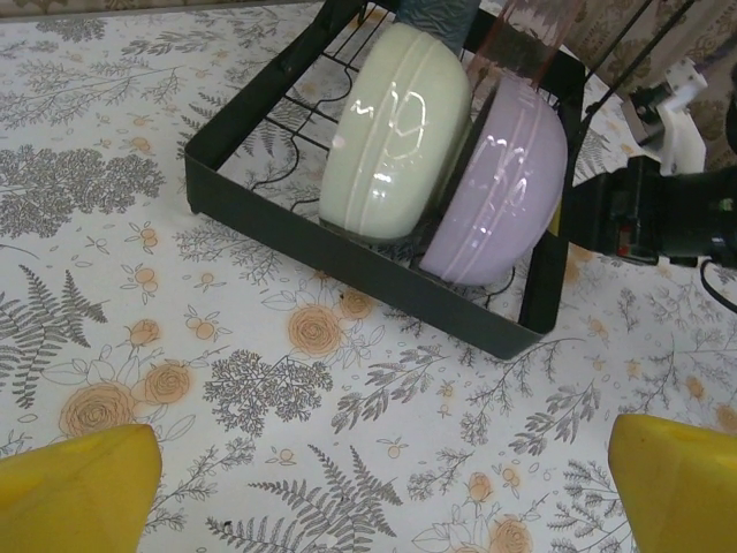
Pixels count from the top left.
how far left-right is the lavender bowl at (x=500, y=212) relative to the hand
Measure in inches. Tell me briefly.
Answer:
It's 2.9 inches to the right.
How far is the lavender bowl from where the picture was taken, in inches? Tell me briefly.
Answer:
Its depth is about 10.4 inches.
